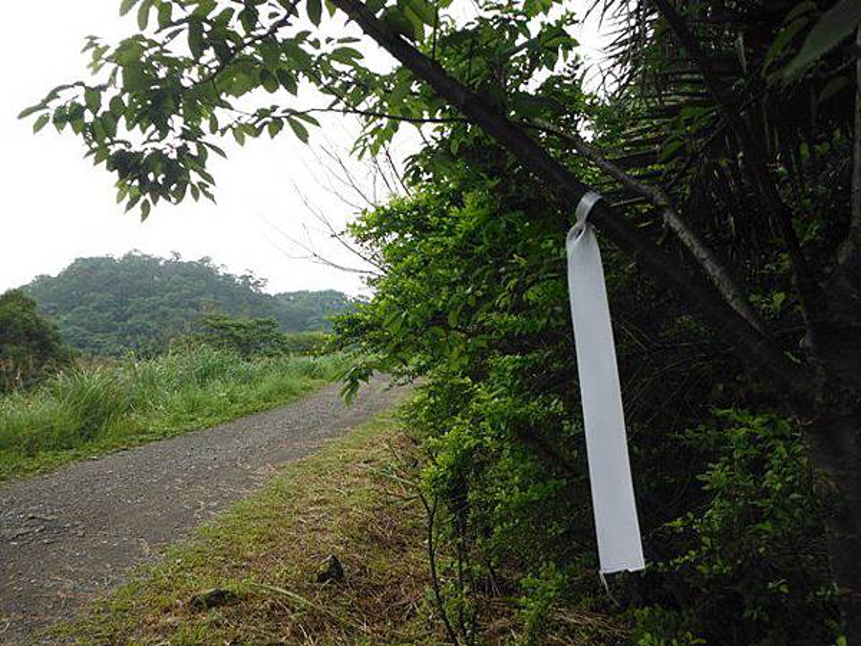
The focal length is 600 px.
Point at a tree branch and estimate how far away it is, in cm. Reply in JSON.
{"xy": [670, 220], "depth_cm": 73.7}
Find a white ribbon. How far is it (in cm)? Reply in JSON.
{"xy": [600, 398], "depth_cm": 60.7}
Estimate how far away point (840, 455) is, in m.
0.604
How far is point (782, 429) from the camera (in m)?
1.055
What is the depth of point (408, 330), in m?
1.066
